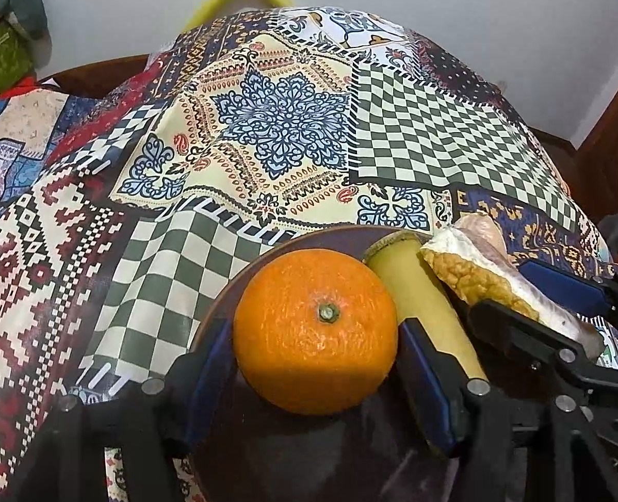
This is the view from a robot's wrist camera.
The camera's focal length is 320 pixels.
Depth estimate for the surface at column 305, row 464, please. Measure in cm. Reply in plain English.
From the viewpoint of this photo, the surface at column 305, row 464 is 10.9cm away.
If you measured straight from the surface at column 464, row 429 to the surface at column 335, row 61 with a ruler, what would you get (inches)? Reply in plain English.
The 3D distance between the surface at column 464, row 429 and the surface at column 335, row 61 comes to 13.8in.
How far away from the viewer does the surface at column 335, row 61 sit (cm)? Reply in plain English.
The surface at column 335, row 61 lies at roughly 30.5cm from the camera.
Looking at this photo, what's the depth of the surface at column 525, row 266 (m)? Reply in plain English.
From where the picture was taken, the surface at column 525, row 266 is about 0.144m away.
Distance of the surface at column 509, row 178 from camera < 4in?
no
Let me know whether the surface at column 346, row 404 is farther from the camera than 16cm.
no
